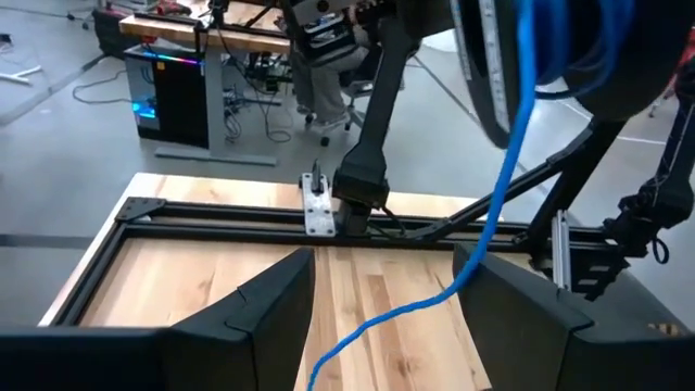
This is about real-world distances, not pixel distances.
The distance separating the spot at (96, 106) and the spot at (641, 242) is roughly 305.2 cm.
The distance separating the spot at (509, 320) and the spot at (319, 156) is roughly 236.2 cm.
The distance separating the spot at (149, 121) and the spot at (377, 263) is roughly 213.1 cm.
